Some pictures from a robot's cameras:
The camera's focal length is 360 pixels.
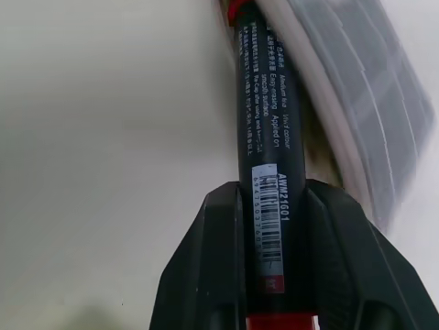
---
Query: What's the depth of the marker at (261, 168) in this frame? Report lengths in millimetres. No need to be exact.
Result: 89 millimeters
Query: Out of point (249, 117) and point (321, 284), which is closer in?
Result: point (321, 284)
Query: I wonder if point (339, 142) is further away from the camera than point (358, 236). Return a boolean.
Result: true
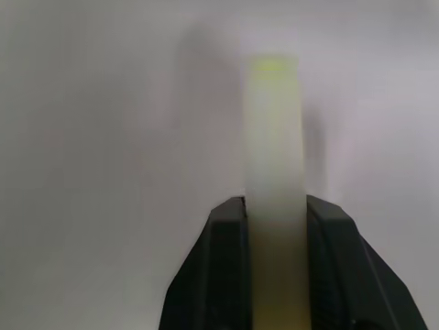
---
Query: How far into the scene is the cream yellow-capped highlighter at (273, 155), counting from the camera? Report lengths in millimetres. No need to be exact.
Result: 82 millimeters
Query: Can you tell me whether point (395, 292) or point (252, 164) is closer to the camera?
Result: point (395, 292)
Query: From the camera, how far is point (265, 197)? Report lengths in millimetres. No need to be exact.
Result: 80 millimeters
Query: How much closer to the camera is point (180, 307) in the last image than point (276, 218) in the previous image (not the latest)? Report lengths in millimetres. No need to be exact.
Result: 21 millimeters
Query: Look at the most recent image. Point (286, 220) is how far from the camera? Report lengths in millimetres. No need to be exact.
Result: 77 millimeters
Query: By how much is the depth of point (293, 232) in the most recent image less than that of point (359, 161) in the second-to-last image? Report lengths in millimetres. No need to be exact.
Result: 34 millimeters
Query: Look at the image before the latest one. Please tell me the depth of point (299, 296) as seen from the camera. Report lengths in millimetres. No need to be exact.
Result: 77 millimeters
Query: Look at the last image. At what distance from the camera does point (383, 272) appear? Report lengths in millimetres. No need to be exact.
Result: 62 millimeters
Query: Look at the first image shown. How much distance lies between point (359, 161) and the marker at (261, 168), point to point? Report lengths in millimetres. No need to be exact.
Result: 40 millimeters
